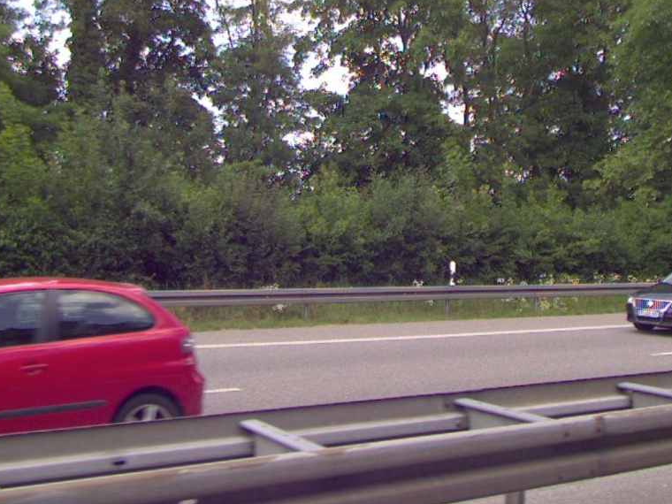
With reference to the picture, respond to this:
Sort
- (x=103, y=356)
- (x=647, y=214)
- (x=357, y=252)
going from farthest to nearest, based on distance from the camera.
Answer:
(x=647, y=214), (x=357, y=252), (x=103, y=356)

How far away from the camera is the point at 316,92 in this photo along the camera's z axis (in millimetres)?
42505

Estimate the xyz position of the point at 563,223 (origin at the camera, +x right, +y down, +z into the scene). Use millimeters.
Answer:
(6811, -835, 26680)

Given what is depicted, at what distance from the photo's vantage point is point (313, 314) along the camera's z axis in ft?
26.0

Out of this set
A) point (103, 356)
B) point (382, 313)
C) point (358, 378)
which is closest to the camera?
point (103, 356)

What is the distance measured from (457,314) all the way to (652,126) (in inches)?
668

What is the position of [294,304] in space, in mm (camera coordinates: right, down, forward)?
(-376, 454, 7831)

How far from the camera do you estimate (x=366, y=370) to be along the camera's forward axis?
38.6 feet

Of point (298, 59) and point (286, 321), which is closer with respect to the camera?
point (286, 321)

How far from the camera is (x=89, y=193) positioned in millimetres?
18394

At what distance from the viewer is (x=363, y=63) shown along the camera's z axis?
47808 mm

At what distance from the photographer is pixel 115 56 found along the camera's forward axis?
47274 millimetres

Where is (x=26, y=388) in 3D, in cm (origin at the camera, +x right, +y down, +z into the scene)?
(-229, 97, 632)

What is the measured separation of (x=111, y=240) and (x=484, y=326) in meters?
7.96

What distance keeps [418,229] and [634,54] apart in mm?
15906

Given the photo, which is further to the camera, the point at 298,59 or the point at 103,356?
the point at 298,59

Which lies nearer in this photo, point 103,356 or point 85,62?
point 103,356

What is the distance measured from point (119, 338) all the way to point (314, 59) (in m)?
43.2

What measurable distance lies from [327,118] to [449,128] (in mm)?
6186

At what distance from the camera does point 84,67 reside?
40.8 meters

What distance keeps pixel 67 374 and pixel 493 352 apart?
872cm

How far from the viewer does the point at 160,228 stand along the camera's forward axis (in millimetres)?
19920

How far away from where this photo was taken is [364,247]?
2161cm
